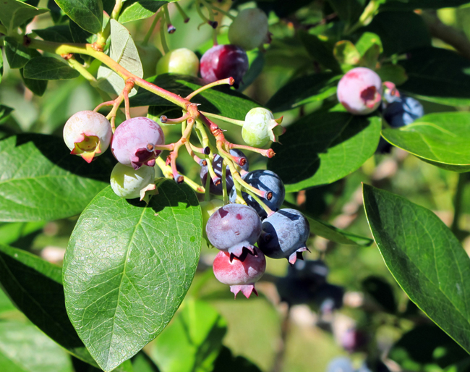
- measured depth of the cluster of stems located at x=186, y=119: 0.17m
- distance from camera to the pink unripe berry located at x=137, y=142: 0.16m
- camera depth of the ripe blue blueberry located at x=234, y=229: 0.16m
- the dark purple berry located at x=263, y=185 observed depth: 0.18m
- sensor-to-point at x=285, y=95 distance: 0.25m
- the point at x=30, y=294 range from camera: 0.22m
- the point at x=35, y=265 camera distance: 0.23m
- the point at x=73, y=268 depth: 0.17m
